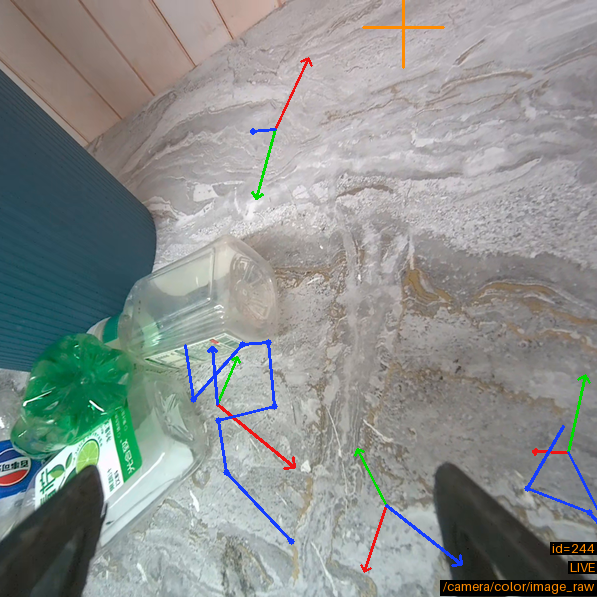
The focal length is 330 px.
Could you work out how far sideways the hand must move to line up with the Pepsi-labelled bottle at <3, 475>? 201 mm left
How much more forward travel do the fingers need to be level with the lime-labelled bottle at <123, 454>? Roughly 79 mm
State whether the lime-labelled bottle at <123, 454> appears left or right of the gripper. Left
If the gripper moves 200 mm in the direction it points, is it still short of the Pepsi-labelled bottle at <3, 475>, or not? No
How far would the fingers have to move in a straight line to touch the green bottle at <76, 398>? Roughly 140 mm
